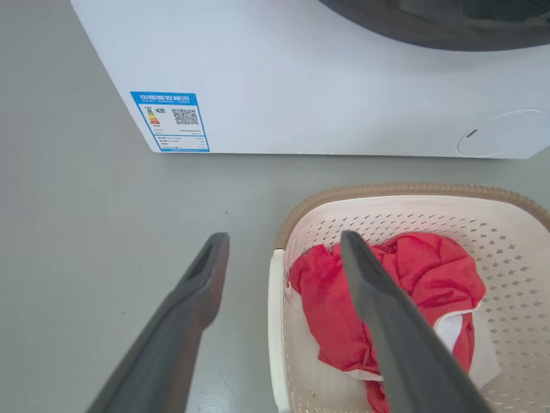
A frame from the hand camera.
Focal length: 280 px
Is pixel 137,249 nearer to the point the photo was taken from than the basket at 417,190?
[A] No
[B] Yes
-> A
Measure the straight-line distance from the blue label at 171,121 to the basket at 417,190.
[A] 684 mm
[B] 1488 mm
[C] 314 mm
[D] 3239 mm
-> C
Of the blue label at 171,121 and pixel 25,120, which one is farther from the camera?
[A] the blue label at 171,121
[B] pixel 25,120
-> B
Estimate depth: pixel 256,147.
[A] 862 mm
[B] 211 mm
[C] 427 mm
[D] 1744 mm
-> C
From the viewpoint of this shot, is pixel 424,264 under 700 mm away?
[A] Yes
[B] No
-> A
